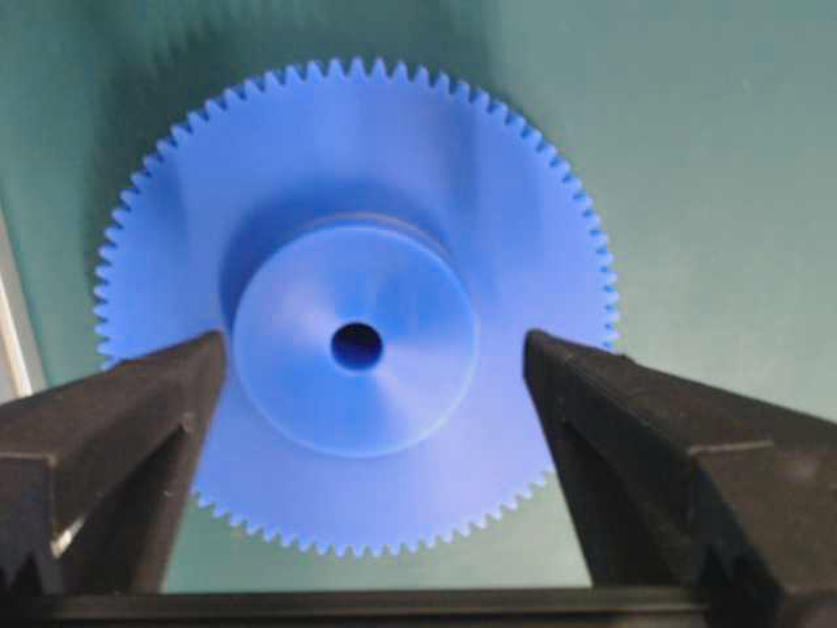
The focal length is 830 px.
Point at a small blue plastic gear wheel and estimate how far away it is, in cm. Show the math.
Location: (352, 306)
Edge pixels: (225, 92), (500, 509)
Apparent size = sqrt((500 - 225)**2 + (509 - 92)**2) = 500 px
Real size ~ 12.5 cm
Distance from the camera = focal length * real size / apparent size = 830 * 12.5 / 500 = 20.8 cm
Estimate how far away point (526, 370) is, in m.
0.17
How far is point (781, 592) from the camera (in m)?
0.08
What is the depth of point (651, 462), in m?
0.10
